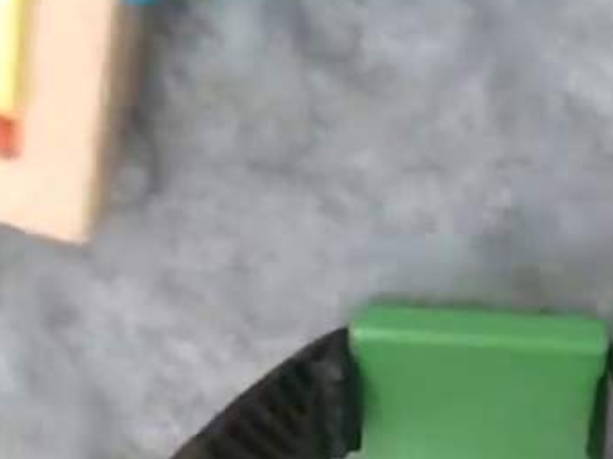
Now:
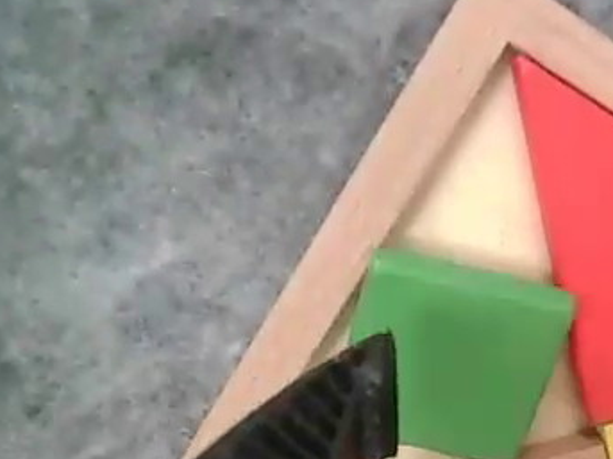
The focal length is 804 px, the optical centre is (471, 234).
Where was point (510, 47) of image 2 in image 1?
out of view
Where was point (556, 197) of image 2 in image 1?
out of view
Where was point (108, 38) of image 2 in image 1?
out of view
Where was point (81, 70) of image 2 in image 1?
out of view
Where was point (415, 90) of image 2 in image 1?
out of view
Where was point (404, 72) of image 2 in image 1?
out of view
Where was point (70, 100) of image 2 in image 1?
out of view
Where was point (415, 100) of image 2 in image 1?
out of view
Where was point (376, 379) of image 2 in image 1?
on the gripper
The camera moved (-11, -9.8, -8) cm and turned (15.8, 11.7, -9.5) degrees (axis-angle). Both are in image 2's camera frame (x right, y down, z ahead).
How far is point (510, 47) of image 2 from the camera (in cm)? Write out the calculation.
Match in image 1: out of view, so can't triangulate
Estimated depth ≈ 13.9 cm
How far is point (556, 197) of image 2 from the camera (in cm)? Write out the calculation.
Match in image 1: out of view, so can't triangulate
Estimated depth ≈ 13.9 cm
